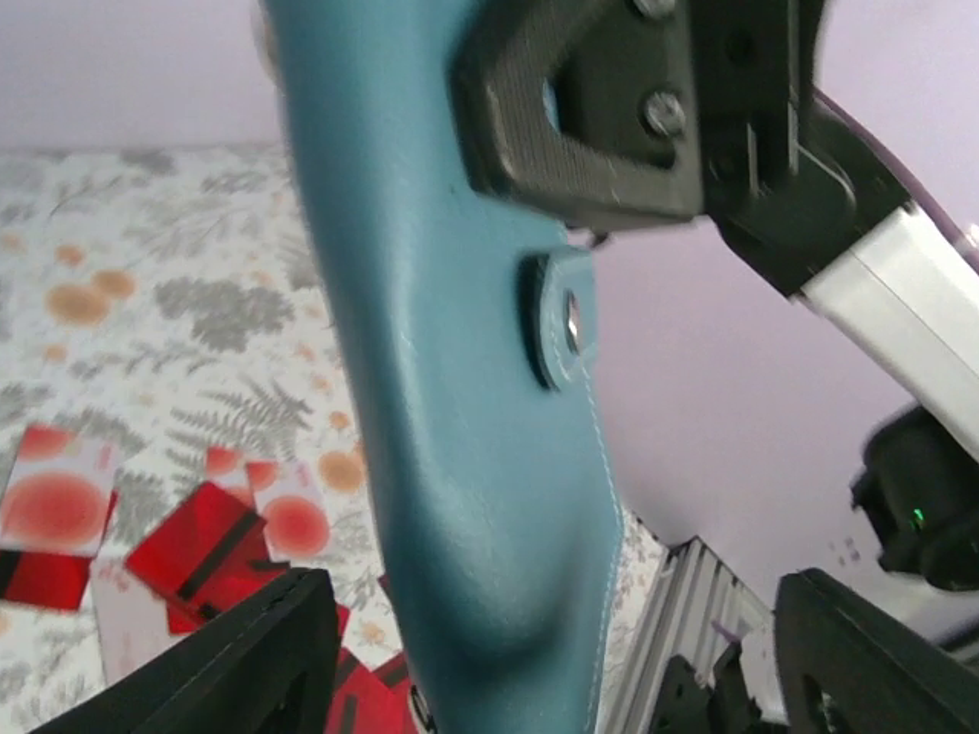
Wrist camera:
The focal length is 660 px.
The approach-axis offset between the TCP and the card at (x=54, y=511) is 25.0 cm.
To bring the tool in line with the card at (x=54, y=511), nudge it left.
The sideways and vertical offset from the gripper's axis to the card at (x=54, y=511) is 30.7 cm left and 17.9 cm down.
